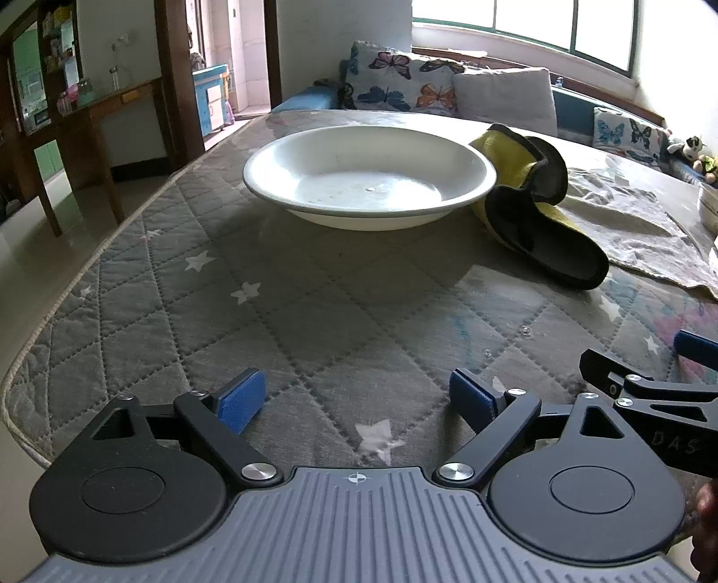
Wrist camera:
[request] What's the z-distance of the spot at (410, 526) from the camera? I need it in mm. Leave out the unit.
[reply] 46
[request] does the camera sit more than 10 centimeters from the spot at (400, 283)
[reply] Yep.
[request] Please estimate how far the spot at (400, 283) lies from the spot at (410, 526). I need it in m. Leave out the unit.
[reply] 0.180
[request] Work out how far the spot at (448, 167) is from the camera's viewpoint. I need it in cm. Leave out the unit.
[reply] 31.8
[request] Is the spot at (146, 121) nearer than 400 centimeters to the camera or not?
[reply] Yep.
